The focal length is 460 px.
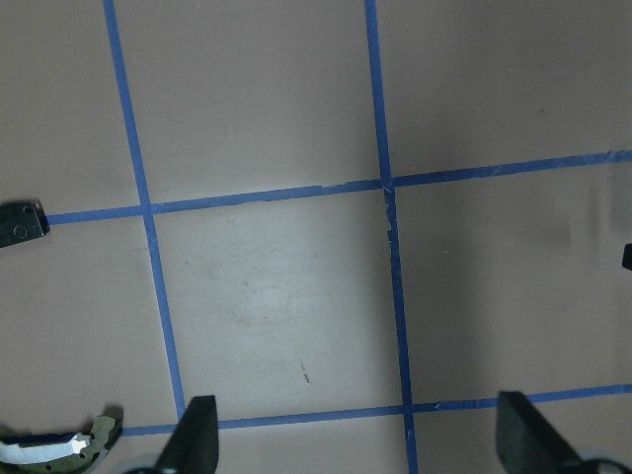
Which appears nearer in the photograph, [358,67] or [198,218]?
[358,67]

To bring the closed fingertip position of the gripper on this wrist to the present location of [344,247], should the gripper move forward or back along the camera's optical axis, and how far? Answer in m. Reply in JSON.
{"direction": "forward", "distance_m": 0.295}

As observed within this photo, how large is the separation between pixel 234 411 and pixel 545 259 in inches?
14.09

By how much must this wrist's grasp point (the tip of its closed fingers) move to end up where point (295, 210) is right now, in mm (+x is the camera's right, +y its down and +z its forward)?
(-36, -83, 290)

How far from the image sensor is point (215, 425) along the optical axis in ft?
0.469

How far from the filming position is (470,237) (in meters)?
0.449

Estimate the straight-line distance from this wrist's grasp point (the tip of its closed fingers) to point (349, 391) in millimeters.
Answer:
339

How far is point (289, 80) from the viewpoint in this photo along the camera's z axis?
1.407ft

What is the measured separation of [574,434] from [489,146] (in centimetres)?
31.9

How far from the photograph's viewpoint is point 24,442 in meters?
0.502

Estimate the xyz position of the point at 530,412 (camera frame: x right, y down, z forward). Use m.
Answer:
(0.059, 0.050, 0.129)

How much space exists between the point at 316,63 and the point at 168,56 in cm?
13.9

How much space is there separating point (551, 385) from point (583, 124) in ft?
0.865

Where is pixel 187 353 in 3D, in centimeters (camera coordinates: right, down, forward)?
(-14.0, 12.3, 48.1)

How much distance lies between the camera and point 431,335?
1.537ft

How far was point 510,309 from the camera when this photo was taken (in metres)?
0.461

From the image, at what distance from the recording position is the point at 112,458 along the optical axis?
1.661 feet

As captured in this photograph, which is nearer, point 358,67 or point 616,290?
point 358,67

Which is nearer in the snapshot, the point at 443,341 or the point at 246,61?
the point at 246,61

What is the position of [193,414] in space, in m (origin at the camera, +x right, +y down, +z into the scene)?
(-0.036, 0.051, 0.130)

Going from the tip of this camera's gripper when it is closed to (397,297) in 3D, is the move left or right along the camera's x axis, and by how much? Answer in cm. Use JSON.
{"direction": "right", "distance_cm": 6.6}

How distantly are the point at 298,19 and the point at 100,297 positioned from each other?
1.115ft

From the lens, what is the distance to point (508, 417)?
137 mm

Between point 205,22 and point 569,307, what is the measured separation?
0.448 metres

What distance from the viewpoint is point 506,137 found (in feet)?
1.415
